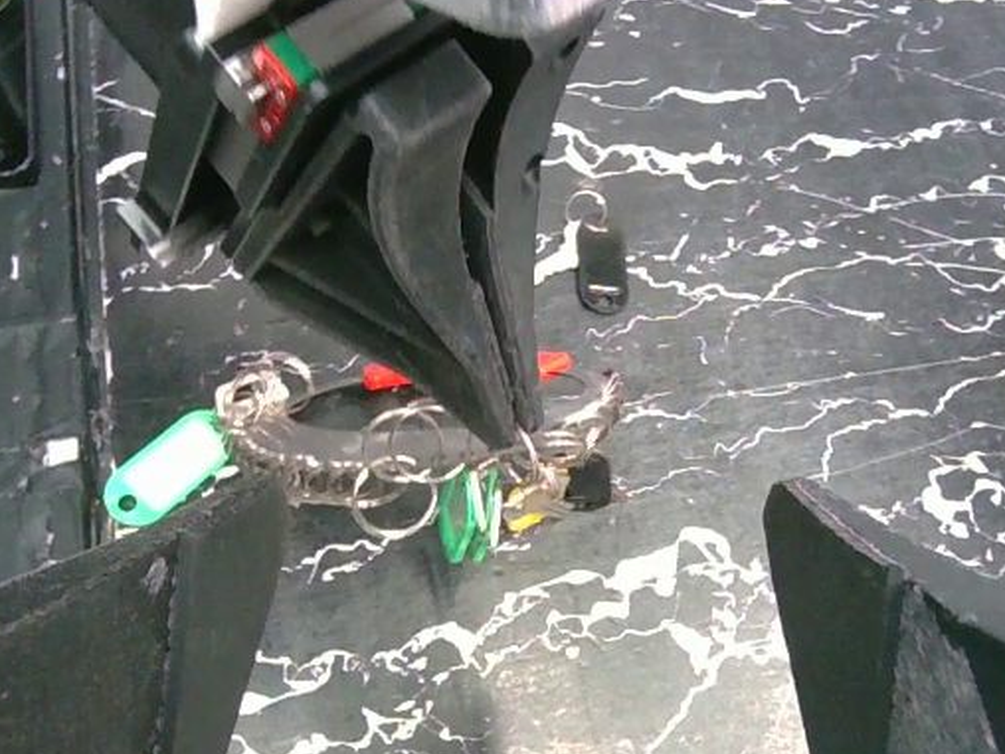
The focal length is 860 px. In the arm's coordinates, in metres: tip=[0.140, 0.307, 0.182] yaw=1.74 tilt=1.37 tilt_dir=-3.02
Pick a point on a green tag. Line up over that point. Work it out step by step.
Green tag: pixel (167, 471)
Where the gripper would land: (448, 669)
Offset right in the image ~ -0.098 m
Offset up in the image ~ 0.057 m
Image right, in the arm's axes = (cos(yaw), sin(yaw)) = (cos(1.74), sin(1.74)) = (-0.168, 0.986)
Image up, in the arm's axes = (-sin(yaw), cos(yaw)) = (-0.986, -0.168)
Move = offset right * image right + offset up * image up = -0.098 * (-0.168, 0.986) + 0.057 * (-0.986, -0.168) = (-0.040, -0.106) m
Target = tip + move = (0.140, 0.307) + (-0.040, -0.106) = (0.100, 0.201) m
Length of the move = sqrt((-0.040)**2 + (-0.106)**2) = 0.113 m
Lined up to begin with (within 0.02 m)? 0.113 >= 0.02, so no
